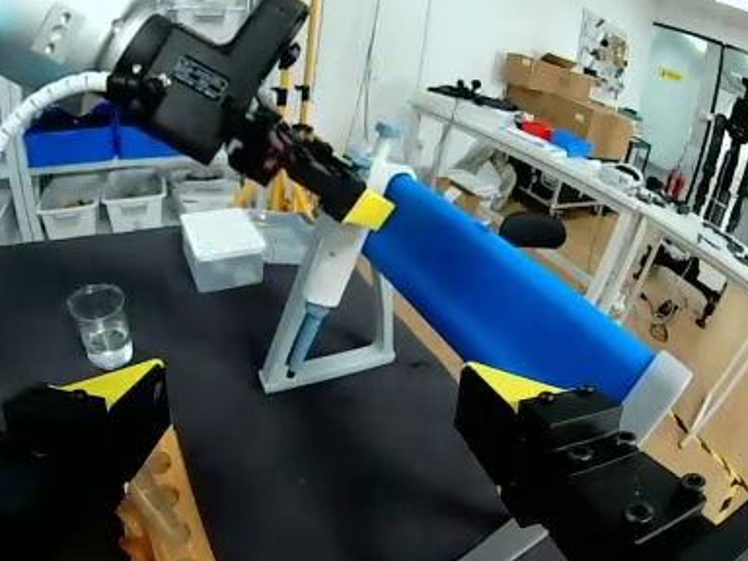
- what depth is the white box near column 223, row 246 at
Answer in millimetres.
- 571 mm
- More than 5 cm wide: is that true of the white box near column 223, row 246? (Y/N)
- Y
